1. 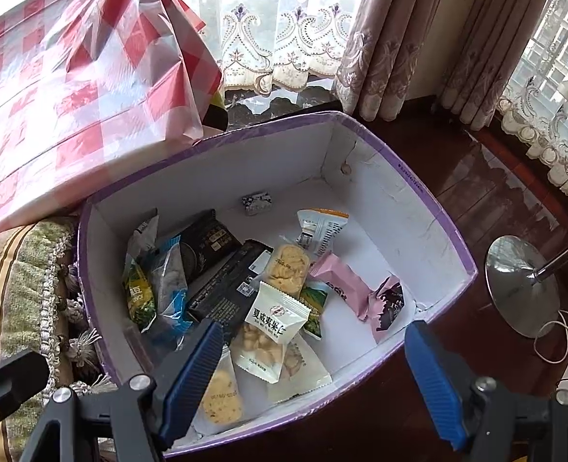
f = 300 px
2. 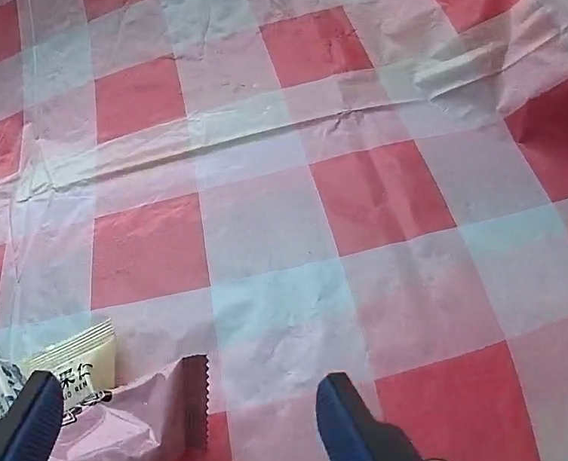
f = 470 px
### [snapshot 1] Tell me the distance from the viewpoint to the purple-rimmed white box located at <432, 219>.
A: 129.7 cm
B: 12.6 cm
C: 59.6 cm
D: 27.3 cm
D

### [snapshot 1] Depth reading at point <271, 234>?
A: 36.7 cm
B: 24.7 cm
A

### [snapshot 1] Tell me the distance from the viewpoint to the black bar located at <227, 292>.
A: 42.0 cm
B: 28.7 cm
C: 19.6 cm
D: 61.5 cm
B

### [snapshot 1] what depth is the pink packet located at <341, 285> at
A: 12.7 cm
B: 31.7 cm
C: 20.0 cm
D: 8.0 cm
B

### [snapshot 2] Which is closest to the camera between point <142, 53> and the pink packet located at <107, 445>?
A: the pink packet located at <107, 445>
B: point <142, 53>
A

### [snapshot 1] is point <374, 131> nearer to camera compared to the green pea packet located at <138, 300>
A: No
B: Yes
A

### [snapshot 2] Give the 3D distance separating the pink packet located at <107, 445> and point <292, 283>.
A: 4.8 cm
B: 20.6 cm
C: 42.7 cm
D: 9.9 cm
D

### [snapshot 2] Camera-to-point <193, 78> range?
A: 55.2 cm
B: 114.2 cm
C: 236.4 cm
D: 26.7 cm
D

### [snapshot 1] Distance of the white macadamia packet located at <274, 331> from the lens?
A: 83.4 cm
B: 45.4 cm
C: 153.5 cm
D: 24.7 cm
D

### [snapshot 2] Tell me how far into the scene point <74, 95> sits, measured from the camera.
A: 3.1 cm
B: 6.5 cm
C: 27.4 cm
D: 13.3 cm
C

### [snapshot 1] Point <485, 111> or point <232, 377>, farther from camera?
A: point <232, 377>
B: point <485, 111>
B

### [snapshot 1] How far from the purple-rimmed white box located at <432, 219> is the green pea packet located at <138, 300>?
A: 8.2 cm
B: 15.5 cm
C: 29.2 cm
C

